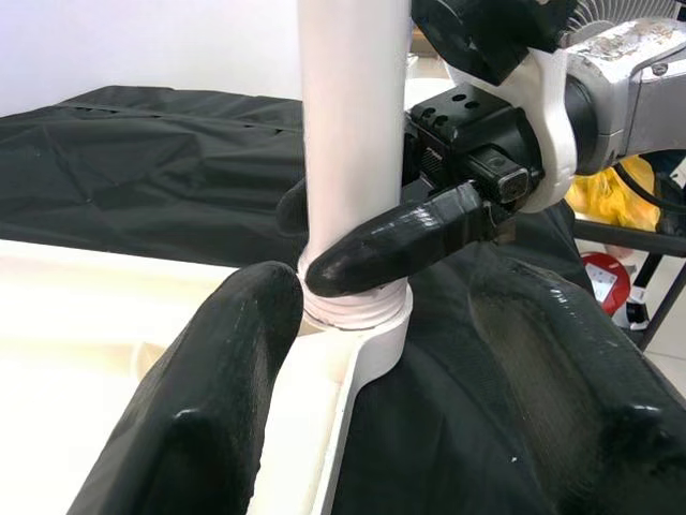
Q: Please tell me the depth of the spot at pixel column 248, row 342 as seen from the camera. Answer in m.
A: 0.068 m
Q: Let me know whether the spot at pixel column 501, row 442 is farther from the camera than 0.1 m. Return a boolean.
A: True
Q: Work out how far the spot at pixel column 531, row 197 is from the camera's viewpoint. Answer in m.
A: 0.184 m
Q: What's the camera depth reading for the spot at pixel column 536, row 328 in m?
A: 0.071 m
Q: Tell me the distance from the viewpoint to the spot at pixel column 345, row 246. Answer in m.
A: 0.168 m
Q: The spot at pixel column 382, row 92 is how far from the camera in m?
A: 0.158 m
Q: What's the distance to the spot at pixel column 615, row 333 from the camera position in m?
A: 0.065 m
